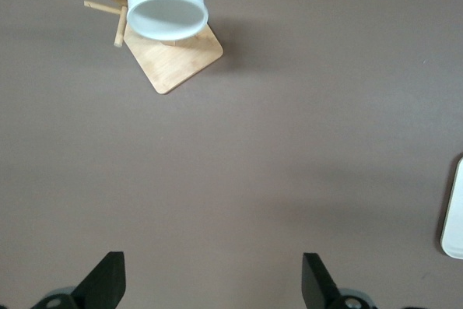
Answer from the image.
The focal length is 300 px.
Alignment to the cup, two components please: lateral and vertical. Answer in a sentence.
=> To face the cup head-on, the hand should translate 64 mm to the left and 213 mm up.
If the end effector travels 300 mm straight along where it's pointed, does it stop short of the cup? Write 1 for yes and 0 for no.
=> 0
